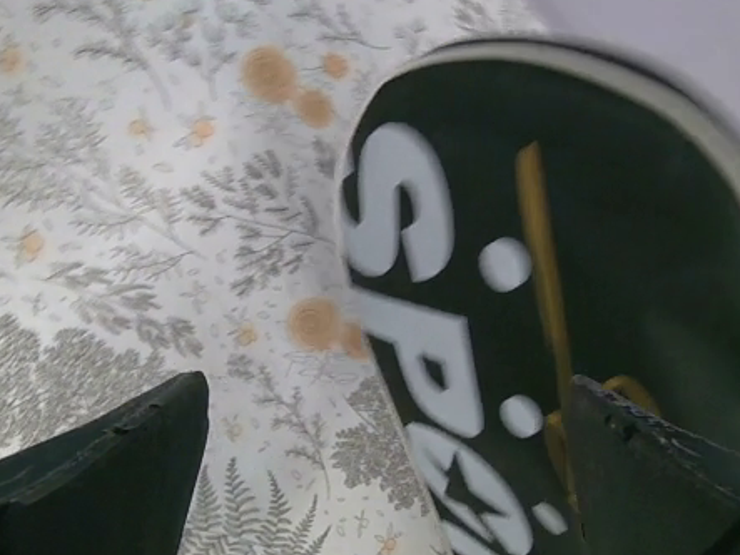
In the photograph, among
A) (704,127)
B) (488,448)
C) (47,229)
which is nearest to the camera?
(704,127)

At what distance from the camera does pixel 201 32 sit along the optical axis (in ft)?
1.475

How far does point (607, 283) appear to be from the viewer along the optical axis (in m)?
0.232

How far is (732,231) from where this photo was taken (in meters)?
0.194

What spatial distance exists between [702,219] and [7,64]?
38.3cm

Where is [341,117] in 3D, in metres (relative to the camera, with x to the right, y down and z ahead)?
(-0.021, -0.121, 0.503)

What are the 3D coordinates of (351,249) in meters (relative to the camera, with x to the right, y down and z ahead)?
(-0.010, -0.014, 0.350)

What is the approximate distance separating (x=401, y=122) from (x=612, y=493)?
0.670 ft

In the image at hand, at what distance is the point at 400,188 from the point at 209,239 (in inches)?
7.53

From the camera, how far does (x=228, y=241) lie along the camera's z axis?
17.79 inches

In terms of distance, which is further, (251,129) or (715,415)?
(251,129)

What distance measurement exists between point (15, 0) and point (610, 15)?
47.5cm

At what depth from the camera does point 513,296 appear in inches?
10.58

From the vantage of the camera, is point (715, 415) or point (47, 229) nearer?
point (715, 415)

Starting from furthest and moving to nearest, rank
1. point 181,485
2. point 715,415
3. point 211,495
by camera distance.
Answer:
point 211,495 → point 715,415 → point 181,485

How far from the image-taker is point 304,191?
0.484 metres

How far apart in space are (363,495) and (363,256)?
0.237m

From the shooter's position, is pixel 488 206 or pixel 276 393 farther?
pixel 276 393

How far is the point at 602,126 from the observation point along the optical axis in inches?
8.51

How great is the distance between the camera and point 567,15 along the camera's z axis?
61.3 centimetres

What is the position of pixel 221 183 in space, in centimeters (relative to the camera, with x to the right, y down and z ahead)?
(-10.1, -6.4, 45.1)

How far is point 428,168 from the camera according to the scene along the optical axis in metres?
0.281

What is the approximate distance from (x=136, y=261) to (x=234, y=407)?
117 millimetres
